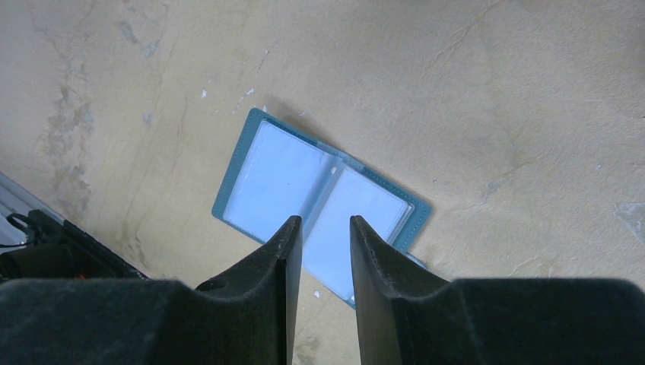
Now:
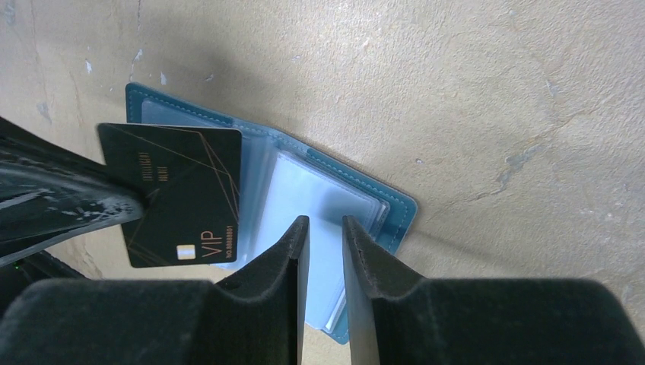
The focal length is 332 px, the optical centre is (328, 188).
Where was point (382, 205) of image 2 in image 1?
[408, 207]
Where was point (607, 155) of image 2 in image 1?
[540, 187]
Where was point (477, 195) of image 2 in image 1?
[468, 206]
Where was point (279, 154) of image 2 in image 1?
[344, 168]
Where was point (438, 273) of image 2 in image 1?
[439, 259]
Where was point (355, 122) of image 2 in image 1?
[398, 154]
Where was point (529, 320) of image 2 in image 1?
on the gripper
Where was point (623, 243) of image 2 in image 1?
[549, 239]
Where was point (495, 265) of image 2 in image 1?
[476, 252]
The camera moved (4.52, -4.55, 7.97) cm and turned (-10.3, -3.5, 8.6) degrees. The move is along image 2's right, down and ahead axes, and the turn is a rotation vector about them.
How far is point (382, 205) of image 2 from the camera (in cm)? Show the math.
Match in image 1: (408, 207)
Lens distortion: small
With the camera's turn undone = (408, 207) rotated by (10.3, 3.5, -8.6) degrees = (428, 133)
Disparity in y = 133 - 205 = -72 px
Pixels from centre = 133 - 188 = -55 px
Depth = (focal length * move down - pixels from centre * move ahead) / disparity = (332 * (-4.55) - (-55) * 7.97) / (-72) = (-1510.6 - (-438.35)) / (-72) = -1072.25 / (-72) = 14.9 cm
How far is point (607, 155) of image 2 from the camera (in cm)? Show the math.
Match in image 1: (540, 187)
Lens distortion: small
With the camera's turn undone = (540, 187) rotated by (10.3, 3.5, -8.6) degrees = (568, 90)
Disparity in y = 90 - 155 = -65 px
Pixels from centre = 90 - 188 = -98 px
Depth = (focal length * move down - pixels from centre * move ahead) / disparity = (332 * (-4.55) - (-98) * 7.97) / (-65) = (-1510.6 - (-781.06)) / (-65) = -729.54 / (-65) = 11.2 cm
